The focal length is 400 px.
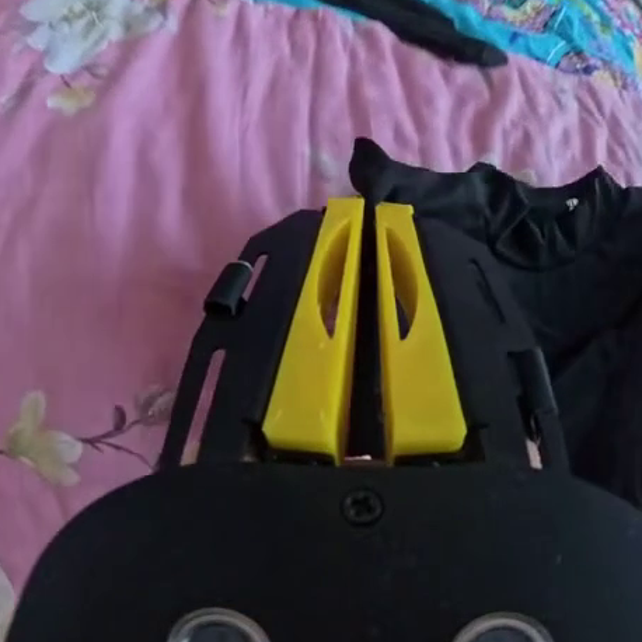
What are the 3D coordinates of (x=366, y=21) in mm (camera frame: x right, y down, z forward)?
(41, -318, 338)

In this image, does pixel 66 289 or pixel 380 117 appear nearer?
pixel 66 289

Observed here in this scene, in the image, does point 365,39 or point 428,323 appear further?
point 365,39

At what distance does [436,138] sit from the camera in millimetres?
332

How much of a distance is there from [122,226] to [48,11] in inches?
9.05

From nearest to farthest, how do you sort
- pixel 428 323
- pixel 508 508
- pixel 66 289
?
pixel 508 508, pixel 428 323, pixel 66 289

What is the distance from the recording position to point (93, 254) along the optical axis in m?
0.25

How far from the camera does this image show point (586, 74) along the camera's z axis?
445 mm

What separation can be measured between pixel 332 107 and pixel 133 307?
0.23m

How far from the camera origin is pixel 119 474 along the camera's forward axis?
238 mm

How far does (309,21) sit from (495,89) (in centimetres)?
22.9

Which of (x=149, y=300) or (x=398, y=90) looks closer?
(x=149, y=300)

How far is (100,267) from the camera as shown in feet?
0.81

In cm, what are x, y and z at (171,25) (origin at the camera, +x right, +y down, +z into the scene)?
(-14.9, -25.2, 27.8)

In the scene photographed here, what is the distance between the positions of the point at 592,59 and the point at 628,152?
0.21m

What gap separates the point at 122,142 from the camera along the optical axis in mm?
258

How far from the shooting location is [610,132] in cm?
41.8

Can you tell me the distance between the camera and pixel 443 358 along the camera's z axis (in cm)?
7.7

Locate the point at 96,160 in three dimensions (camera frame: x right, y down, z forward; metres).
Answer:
(-0.170, -0.104, 0.251)

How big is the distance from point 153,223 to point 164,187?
2.9 cm

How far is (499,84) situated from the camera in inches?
14.44

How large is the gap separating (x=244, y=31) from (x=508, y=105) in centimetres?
30.0

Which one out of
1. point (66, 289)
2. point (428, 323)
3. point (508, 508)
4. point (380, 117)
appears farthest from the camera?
point (380, 117)
